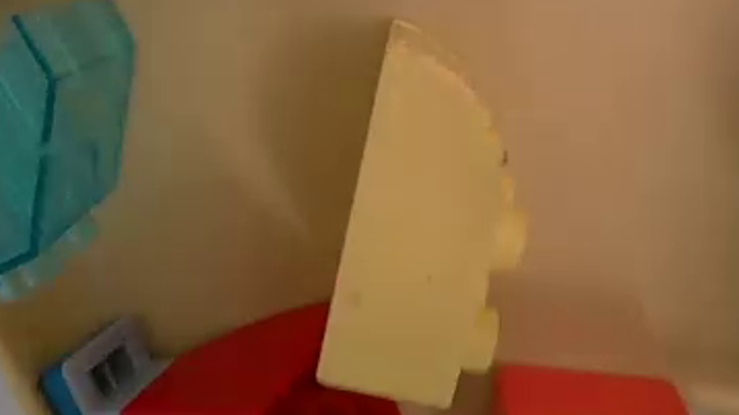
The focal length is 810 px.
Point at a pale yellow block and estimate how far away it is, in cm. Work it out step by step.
Position in the image: (436, 217)
Edges: (353, 201), (524, 237)
Size in pixels = sqrt((524 - 353)**2 + (237 - 201)**2) = 175 px
Real size ~ 2.5 cm
Distance = focal length * real size / size in pixels = 810 * 2.5 / 175 = 11.6 cm
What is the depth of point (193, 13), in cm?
13.4
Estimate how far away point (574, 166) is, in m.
0.138
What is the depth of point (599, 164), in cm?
13.8
